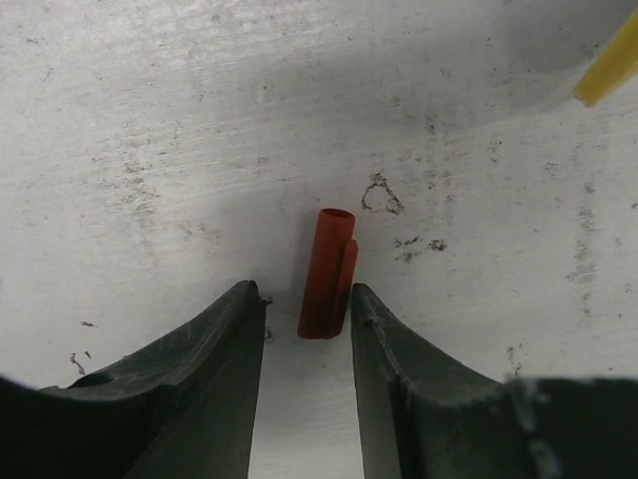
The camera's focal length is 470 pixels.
For the red marker cap seen at <329, 274> versus the spot at pixel <524, 356>, the deeper object is the spot at pixel <524, 356>.
The distance separating the red marker cap seen at <329, 274> and the spot at pixel <352, 456> is roughly 7.9 centimetres.
Comparing the spot at pixel <445, 242> and the spot at pixel <226, 42>, the smaller distance from the camera belongs to the spot at pixel <226, 42>.
Between the spot at pixel <334, 7> and the spot at pixel <352, 456>, the one that lies farther from the camera is the spot at pixel <352, 456>.
As the crow flies, the spot at pixel <535, 70> to the spot at pixel <524, 356> is 9.6 centimetres.
The estimated depth of the spot at pixel <535, 70> from the camera is 13.3 centimetres.
The spot at pixel <292, 292> has a depth from the camera of 15.3 centimetres.
The distance of the spot at pixel <334, 7> from the spot at pixel <226, 42> is about 3.1 centimetres.
